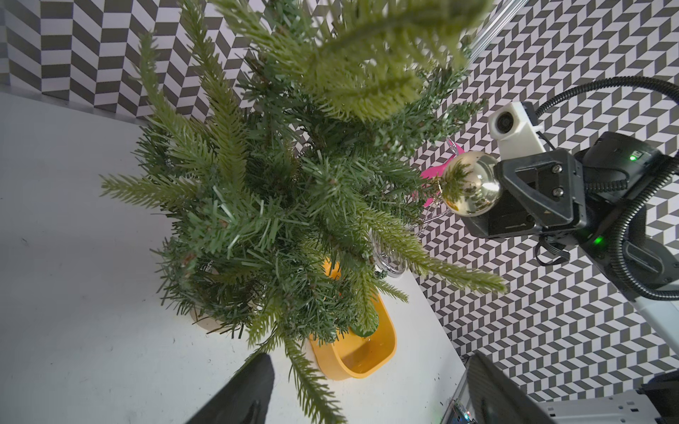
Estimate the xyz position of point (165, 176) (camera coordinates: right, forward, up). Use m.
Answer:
(-0.136, 0.172, 0.031)

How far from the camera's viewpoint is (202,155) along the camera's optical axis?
0.168 m

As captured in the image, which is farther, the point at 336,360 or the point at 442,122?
the point at 336,360

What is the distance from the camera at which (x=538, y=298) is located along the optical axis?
63.9 cm

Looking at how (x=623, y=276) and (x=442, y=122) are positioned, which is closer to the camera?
(x=442, y=122)

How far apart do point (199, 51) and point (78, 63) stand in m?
0.325

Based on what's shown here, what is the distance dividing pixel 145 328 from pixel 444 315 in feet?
2.489

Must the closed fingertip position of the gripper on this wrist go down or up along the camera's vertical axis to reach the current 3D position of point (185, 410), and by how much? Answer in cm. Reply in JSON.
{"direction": "down", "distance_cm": 14.6}

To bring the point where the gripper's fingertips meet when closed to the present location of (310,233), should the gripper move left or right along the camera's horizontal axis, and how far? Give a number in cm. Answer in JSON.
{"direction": "left", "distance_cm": 3.3}

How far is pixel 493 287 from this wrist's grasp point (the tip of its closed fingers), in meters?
0.096

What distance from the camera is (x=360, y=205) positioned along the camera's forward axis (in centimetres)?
19.5

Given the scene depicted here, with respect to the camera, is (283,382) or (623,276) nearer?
(623,276)

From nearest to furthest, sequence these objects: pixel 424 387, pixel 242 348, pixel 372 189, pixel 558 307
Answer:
pixel 372 189 < pixel 242 348 < pixel 424 387 < pixel 558 307

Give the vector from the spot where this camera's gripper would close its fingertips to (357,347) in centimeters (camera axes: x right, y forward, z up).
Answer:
(0.6, 37.6, -18.1)

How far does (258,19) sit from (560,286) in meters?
0.799

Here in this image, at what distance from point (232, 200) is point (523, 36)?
0.855 metres

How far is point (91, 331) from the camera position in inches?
9.84

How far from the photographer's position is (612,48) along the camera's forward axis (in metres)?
0.544

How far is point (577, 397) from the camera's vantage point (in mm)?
606

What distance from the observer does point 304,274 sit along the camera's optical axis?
20.1 cm

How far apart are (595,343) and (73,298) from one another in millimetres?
968

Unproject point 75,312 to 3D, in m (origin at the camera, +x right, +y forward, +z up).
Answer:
(-0.294, 0.250, -0.088)

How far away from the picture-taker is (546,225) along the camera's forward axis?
0.741 feet

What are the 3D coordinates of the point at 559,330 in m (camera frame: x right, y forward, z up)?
(0.534, 0.616, -0.262)

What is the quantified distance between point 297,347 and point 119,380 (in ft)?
0.750

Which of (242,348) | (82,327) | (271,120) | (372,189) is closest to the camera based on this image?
(271,120)

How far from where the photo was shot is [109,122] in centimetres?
37.5
